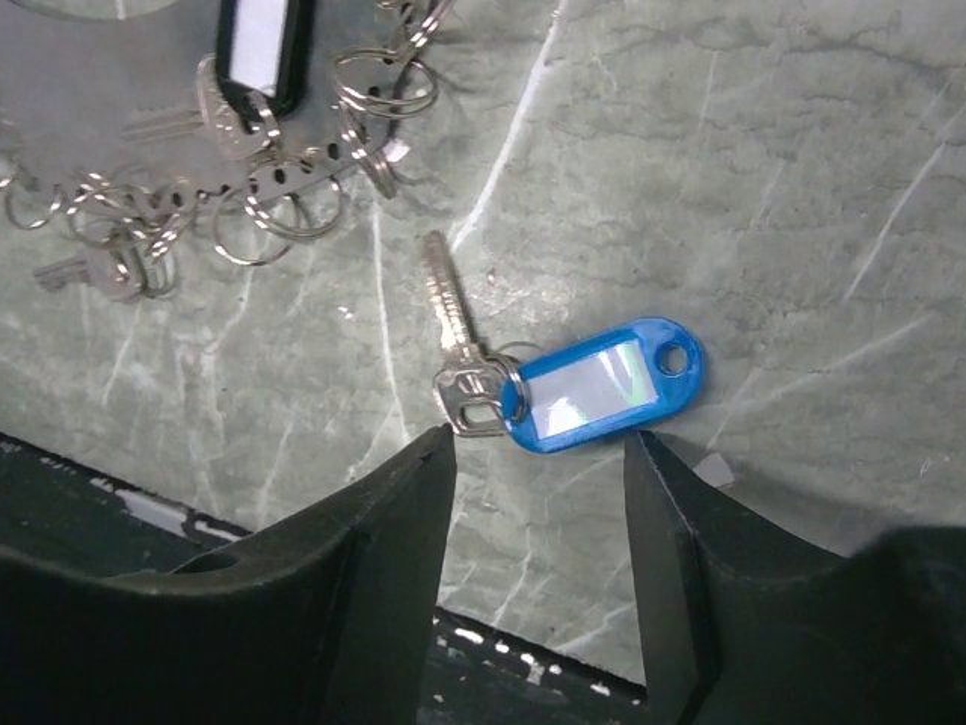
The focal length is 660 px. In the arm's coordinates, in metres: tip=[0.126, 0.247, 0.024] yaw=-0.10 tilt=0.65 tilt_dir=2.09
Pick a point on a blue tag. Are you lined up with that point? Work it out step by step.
Blue tag: at (613, 384)
Spot straight below the gripper: (552, 429)
Gap right in the image ≈ 0.014 m
Gap up in the image ≈ 0.012 m
Image right, in the arm's axes = (cos(yaw), sin(yaw)) = (cos(-0.10), sin(-0.10)) = (0.995, -0.100)
Image up, in the arm's axes = (-sin(yaw), cos(yaw)) = (0.100, 0.995)
Move = gap right × image right + gap up × image up = 0.014 × (0.995, -0.100) + 0.012 × (0.100, 0.995) = (0.015, 0.011) m
Goal = tip + move = (0.126, 0.247) + (0.015, 0.011) = (0.141, 0.258) m
Length of the move = √(0.015² + 0.011²) = 0.019 m
Lined up (within 0.02 m)? 0.019 < 0.02, so yes
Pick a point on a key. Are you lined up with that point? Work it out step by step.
Key: at (471, 376)
Spot straight below the gripper: (552, 429)
Gap right in the image ≈ -0.025 m
Gap up in the image ≈ 0.008 m
Image right, in the arm's axes = (cos(yaw), sin(yaw)) = (cos(-0.10), sin(-0.10)) = (0.995, -0.100)
Image up, in the arm's axes = (-sin(yaw), cos(yaw)) = (0.100, 0.995)
Move = gap right × image right + gap up × image up = -0.025 × (0.995, -0.100) + 0.008 × (0.100, 0.995) = (-0.024, 0.010) m
Goal = tip + move = (0.126, 0.247) + (-0.024, 0.010) = (0.102, 0.257) m
Length of the move = √((-0.024)² + 0.010²) = 0.026 m
Lined up (within 0.02 m)? 0.026 ≥ 0.02, so no
